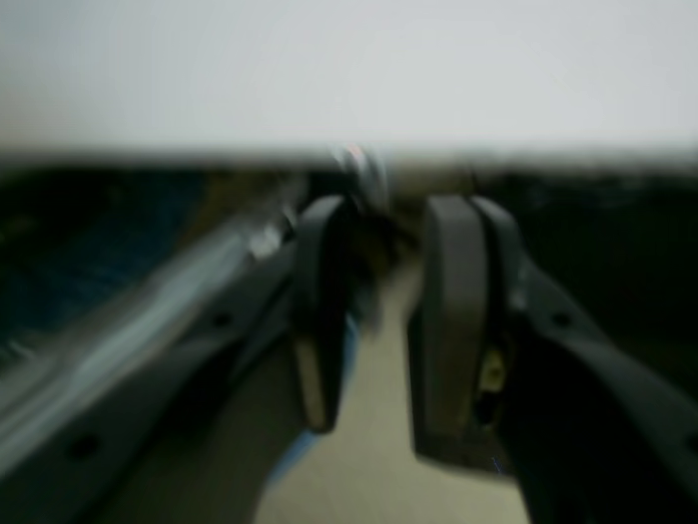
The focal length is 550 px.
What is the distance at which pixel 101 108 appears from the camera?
0.861 feet

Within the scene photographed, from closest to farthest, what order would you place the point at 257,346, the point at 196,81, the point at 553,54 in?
the point at 257,346
the point at 553,54
the point at 196,81

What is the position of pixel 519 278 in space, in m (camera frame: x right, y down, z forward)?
(0.028, 0.003, 0.086)

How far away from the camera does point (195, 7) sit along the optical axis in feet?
0.714

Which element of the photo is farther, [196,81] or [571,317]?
[196,81]

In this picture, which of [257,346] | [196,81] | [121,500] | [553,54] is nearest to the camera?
[121,500]

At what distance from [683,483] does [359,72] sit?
0.576 feet

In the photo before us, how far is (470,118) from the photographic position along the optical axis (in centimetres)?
18.7

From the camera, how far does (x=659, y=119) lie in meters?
0.160

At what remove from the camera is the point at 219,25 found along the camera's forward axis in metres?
0.216

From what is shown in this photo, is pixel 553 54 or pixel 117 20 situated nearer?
pixel 553 54

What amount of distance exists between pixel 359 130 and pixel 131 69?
10.9cm

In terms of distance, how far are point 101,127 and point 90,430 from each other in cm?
23.7

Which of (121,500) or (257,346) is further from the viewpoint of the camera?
(257,346)

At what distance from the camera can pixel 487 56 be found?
176mm

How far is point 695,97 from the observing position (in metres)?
0.153

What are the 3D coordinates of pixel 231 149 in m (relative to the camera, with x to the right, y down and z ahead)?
(-0.049, -0.048, 0.240)

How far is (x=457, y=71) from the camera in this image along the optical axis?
7.18 inches

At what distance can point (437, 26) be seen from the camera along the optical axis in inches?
7.05

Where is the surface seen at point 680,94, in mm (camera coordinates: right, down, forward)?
(100, -50, 155)

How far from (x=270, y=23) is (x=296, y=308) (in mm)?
155

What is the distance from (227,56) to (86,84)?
3.22 inches

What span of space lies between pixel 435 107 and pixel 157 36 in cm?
12.2
